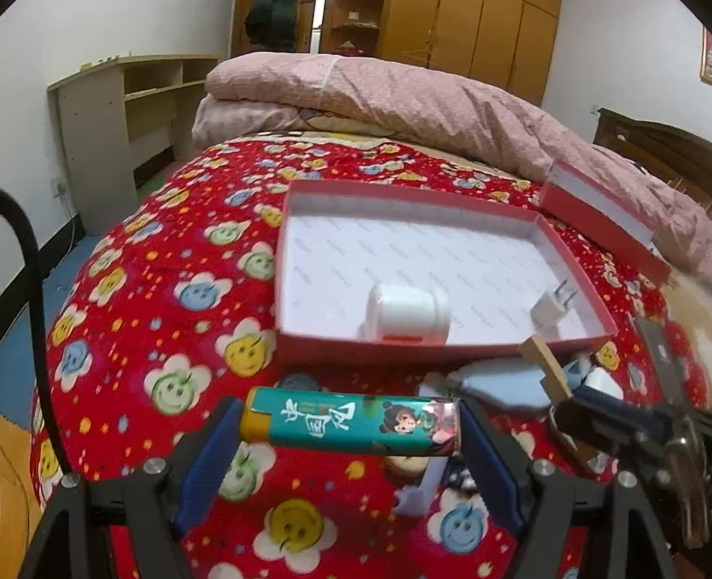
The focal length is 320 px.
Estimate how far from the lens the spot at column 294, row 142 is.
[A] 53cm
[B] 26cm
A
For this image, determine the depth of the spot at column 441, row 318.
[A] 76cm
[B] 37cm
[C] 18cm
C
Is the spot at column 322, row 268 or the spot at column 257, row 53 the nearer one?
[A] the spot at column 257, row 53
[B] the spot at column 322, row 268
B
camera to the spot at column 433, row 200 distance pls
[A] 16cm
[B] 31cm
B
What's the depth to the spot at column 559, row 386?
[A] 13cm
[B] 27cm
A
